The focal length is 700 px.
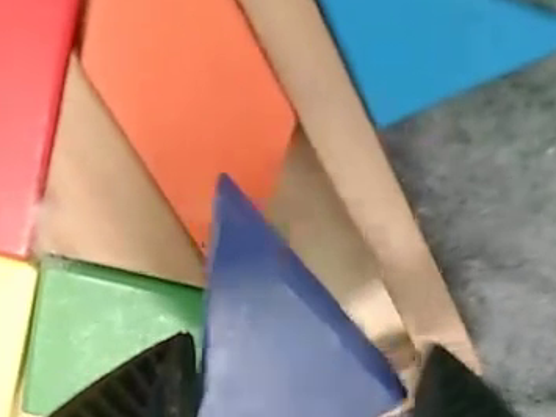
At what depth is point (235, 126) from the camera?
0.12 m

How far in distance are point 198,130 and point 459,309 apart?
63 millimetres

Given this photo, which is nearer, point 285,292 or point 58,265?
point 285,292

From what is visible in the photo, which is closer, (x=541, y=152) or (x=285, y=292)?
(x=285, y=292)

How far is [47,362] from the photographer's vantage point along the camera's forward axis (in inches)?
5.48

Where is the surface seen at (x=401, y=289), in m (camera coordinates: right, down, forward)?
(0.023, 0.015, 0.132)

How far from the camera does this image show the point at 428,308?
13.4cm

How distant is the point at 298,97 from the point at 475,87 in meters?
0.03

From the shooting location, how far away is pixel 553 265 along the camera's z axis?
137 millimetres

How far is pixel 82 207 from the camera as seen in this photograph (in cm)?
12.7

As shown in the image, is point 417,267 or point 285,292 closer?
point 285,292

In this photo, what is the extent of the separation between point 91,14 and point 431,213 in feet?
0.23

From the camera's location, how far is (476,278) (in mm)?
138

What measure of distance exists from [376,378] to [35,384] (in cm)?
7.3

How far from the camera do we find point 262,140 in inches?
4.81

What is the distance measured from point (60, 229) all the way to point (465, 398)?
76 millimetres

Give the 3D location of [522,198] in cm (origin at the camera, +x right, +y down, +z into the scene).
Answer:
(4.5, -0.2, 13.1)

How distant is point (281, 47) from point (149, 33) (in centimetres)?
2.1

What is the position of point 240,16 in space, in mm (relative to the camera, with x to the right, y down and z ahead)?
(-6, -30, 114)

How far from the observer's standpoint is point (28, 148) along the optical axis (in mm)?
121

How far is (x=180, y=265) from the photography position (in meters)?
0.13
